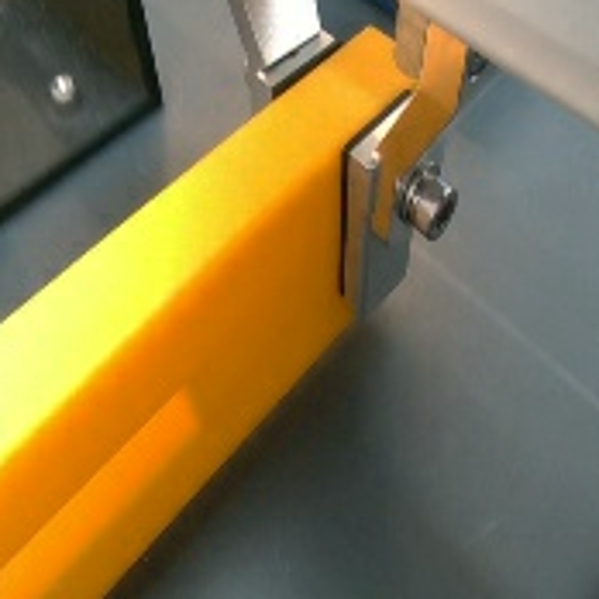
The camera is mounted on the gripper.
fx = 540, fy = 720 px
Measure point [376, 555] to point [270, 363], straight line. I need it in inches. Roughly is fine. 2 inches
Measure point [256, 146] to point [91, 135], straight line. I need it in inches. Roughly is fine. 5 inches
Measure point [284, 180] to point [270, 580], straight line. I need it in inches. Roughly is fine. 3 inches
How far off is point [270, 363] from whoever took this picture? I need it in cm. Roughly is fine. 14 centimeters
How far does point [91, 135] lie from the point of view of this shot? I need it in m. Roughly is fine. 0.22 meters
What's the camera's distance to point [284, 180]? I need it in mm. 117 millimeters
